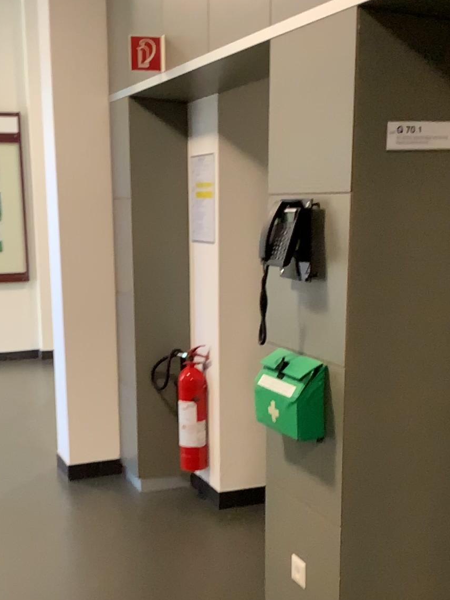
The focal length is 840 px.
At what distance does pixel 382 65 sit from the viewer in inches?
94.5

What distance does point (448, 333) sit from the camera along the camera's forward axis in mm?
2580

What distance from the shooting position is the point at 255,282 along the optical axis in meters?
4.00

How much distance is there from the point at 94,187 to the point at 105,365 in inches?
37.5

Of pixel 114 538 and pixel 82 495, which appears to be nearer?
pixel 114 538

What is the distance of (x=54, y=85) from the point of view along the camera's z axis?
4.46 metres

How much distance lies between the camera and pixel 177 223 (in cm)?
439

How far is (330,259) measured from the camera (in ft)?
8.33

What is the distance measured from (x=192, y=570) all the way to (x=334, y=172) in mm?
1945

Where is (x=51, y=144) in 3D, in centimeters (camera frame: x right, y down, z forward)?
(-94, -83, 453)

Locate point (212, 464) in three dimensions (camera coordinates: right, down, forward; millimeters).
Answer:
(-64, 853, 4312)

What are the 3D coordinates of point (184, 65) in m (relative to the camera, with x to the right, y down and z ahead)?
(-0.16, -0.92, 3.40)

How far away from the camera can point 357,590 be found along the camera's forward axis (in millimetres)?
2574

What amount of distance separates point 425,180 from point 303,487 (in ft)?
3.38

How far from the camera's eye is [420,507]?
2.62 m

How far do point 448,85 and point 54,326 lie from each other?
277cm

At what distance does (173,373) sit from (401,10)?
239 centimetres

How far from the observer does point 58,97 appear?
176 inches

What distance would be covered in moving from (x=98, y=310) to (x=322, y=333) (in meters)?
2.15
